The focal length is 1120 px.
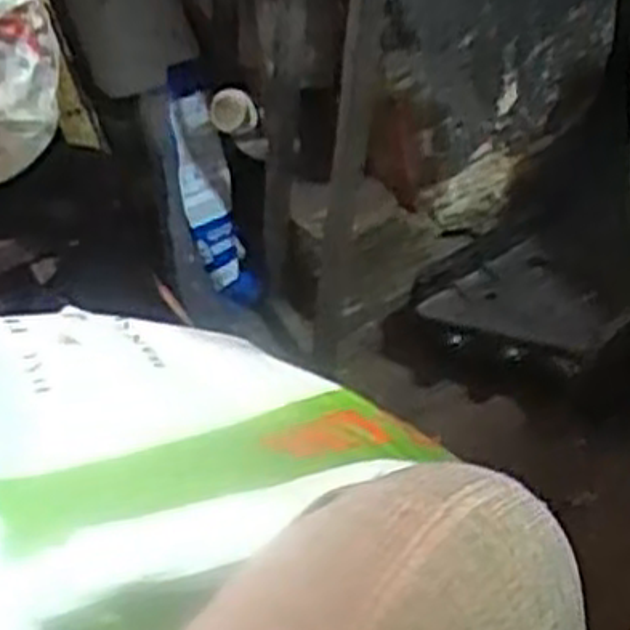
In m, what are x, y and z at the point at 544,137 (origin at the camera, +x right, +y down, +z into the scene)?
(0.192, -0.149, 0.934)

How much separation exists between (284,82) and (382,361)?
24.8 centimetres

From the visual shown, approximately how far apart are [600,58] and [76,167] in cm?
42.2

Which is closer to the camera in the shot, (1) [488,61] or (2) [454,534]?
(2) [454,534]

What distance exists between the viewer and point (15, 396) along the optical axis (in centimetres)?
62.0

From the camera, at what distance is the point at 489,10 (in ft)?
2.678

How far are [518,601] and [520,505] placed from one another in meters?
0.041

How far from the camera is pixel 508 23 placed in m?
0.817

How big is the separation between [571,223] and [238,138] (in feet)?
0.972

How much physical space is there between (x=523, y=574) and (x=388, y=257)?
1.952 ft

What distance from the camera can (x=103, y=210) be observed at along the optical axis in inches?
35.94

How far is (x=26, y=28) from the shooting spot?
0.672 metres

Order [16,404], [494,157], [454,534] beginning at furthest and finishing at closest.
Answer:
[494,157], [16,404], [454,534]

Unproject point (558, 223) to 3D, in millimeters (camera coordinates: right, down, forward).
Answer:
(209, -78, 949)

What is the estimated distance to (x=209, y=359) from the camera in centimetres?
71.3

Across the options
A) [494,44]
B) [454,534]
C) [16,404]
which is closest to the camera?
[454,534]

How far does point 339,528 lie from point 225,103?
0.550m

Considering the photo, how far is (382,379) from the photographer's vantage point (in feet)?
3.115

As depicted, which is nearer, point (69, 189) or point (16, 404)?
point (16, 404)

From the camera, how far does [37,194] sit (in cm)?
88.3

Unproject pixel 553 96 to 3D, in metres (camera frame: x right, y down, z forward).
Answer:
(0.194, -0.177, 0.905)

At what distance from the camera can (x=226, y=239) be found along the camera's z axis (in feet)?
2.937

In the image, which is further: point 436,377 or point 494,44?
point 436,377
